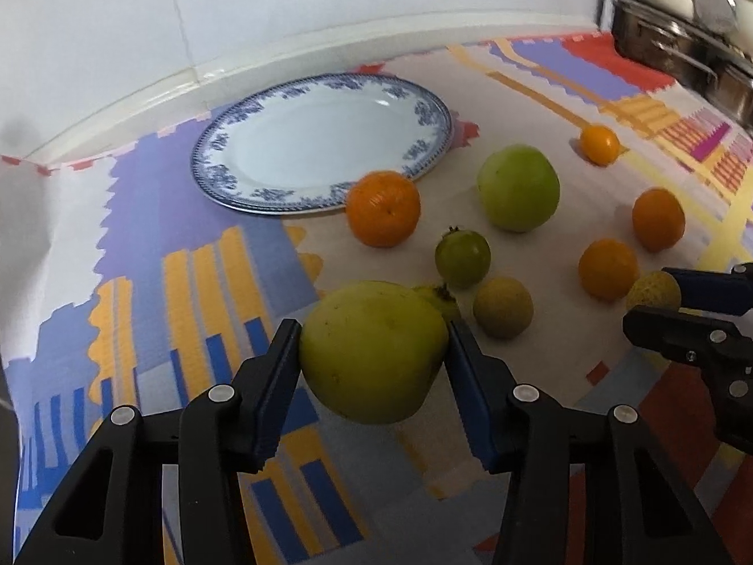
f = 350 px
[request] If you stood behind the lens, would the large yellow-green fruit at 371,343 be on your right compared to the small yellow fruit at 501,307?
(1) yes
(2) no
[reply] (2)
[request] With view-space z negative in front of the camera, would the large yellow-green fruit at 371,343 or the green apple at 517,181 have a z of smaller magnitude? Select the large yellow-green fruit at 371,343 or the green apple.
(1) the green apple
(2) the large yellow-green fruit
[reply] (2)
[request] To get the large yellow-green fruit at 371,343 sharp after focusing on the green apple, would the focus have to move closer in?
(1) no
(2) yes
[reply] (2)
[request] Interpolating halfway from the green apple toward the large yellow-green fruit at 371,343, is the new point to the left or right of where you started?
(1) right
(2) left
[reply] (2)
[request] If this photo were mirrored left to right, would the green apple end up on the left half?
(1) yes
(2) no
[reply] (1)
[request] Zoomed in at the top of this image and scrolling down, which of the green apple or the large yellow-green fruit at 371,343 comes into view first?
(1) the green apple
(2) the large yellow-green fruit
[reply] (1)
